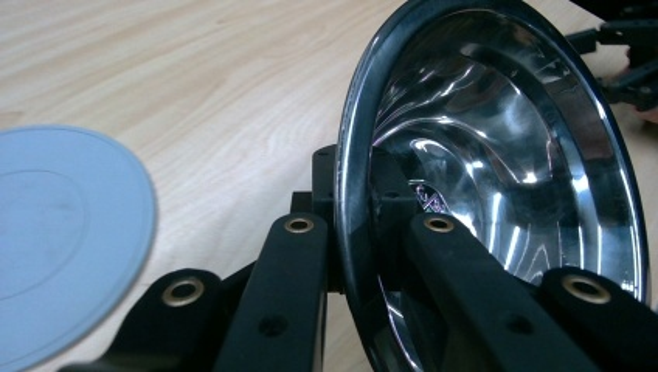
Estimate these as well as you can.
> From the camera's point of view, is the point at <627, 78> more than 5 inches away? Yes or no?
Yes
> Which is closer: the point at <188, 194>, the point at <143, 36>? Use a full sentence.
The nearer to the camera, of the point at <188, 194> and the point at <143, 36>, is the point at <188, 194>.
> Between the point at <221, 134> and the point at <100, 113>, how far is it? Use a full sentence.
The direct distance between the point at <100, 113> and the point at <221, 134> works out to 3.6 inches.
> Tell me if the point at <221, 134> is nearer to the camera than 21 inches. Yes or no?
Yes
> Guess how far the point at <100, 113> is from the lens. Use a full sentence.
The estimated depth of the point at <100, 113> from the camera is 9.9 inches.
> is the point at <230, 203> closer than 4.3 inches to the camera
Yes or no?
No
